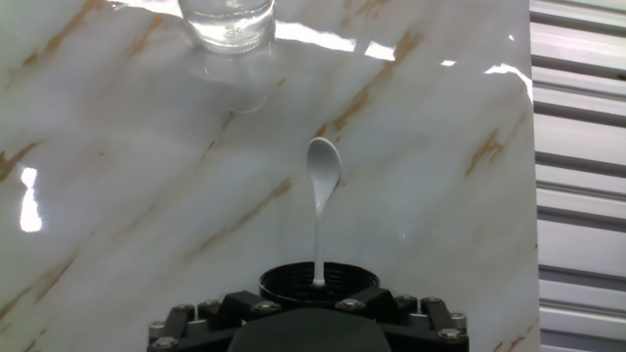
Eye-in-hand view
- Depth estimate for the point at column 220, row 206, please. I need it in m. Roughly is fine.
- That's 0.28 m.
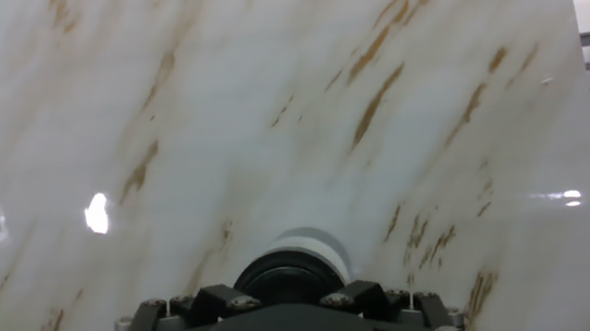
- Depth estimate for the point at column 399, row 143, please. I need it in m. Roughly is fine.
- That's 0.36 m.
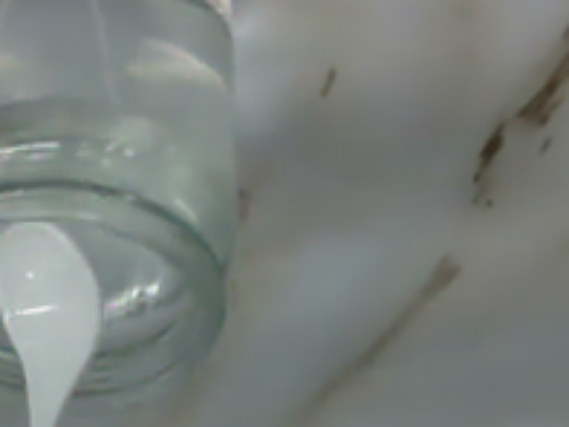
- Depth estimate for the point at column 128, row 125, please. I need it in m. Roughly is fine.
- That's 0.22 m.
